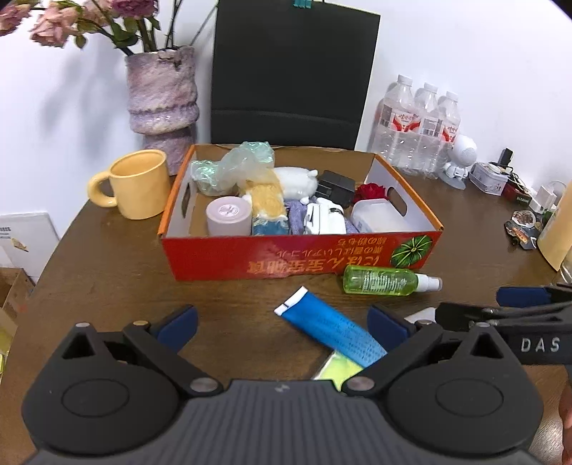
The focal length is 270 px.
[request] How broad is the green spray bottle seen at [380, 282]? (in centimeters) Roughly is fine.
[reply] 3 cm.
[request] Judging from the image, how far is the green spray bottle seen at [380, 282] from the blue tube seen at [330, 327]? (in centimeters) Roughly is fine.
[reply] 8 cm.
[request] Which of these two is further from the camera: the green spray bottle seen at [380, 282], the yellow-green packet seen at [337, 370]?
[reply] The green spray bottle.
